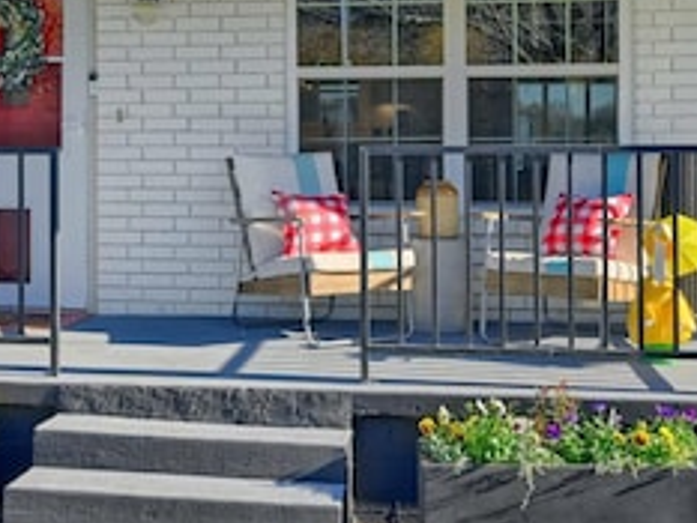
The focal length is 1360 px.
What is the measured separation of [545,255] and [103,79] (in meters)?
2.36

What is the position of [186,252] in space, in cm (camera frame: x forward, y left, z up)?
(659, 79, 4)

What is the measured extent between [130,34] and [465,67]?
1630 mm

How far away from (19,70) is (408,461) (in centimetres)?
301

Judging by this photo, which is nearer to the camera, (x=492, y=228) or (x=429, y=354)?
(x=429, y=354)

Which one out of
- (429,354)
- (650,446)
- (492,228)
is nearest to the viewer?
(650,446)

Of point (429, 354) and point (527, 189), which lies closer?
point (429, 354)

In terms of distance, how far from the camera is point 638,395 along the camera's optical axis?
4.74m

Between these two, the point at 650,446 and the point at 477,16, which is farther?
the point at 477,16

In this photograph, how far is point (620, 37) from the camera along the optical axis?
6.45 meters

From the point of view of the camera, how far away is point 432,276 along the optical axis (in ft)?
18.0

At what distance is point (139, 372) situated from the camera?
5.05m

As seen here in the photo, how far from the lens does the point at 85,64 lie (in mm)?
6597

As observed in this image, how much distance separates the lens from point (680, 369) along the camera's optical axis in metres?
5.33

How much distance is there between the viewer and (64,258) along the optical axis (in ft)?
21.9

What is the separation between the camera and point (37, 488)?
4328 mm

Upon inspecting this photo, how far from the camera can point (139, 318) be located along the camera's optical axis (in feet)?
21.4

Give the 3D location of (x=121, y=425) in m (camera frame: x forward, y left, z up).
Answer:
(4.71, 0.79, -0.57)

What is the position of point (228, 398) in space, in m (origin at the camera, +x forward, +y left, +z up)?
(4.78, 0.42, -0.48)

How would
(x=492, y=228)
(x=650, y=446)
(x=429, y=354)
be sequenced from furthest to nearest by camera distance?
(x=492, y=228) > (x=429, y=354) > (x=650, y=446)

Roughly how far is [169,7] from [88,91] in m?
0.57

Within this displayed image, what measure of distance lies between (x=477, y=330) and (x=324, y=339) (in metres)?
0.68

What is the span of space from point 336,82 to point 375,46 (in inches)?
10.0
